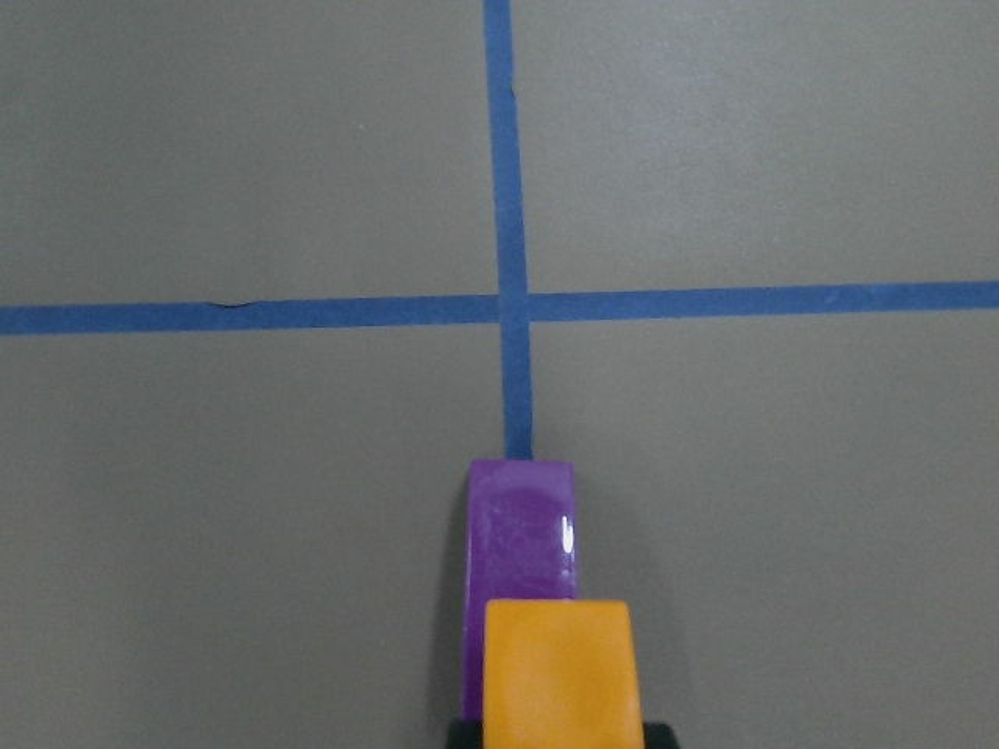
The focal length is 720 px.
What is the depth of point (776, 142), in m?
0.254
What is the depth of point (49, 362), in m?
0.238
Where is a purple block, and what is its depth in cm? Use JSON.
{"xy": [522, 500], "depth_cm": 20.2}
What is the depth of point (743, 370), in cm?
24.1
